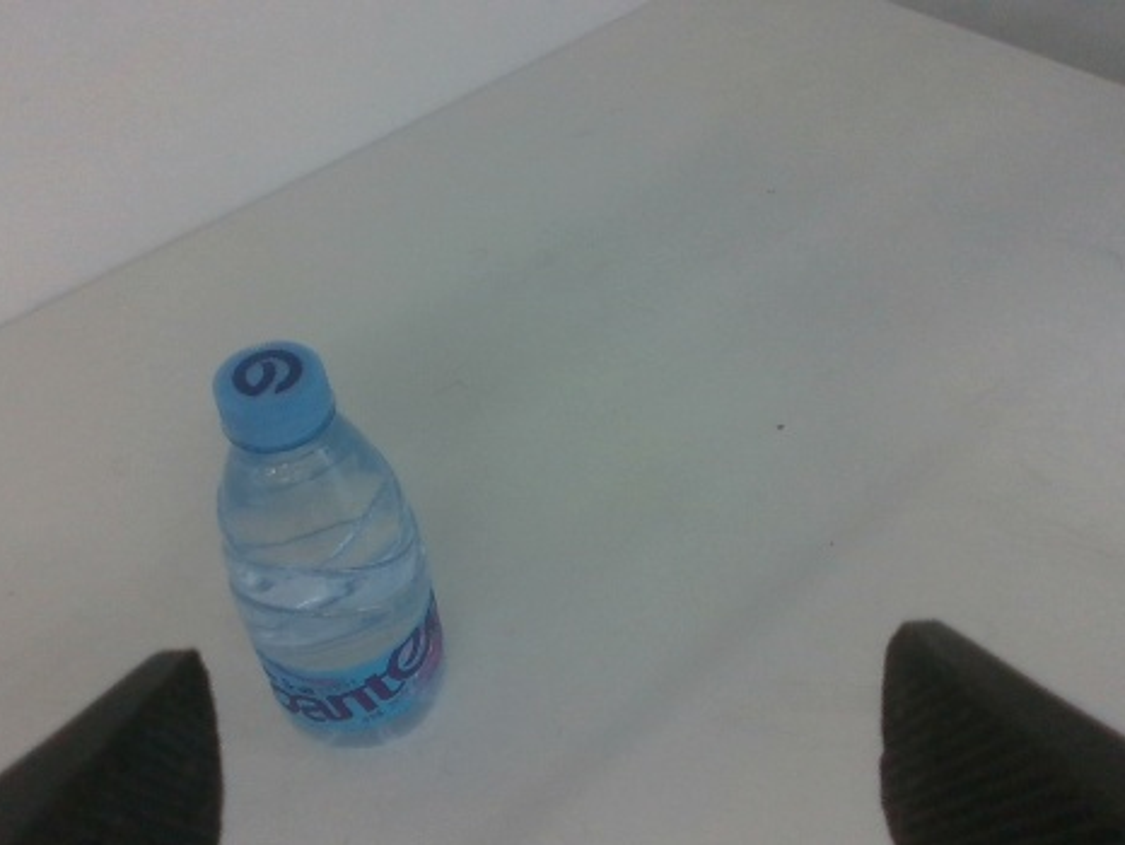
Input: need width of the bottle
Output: approx. 5.7 centimetres
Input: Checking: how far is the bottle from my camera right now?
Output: approx. 30.7 centimetres
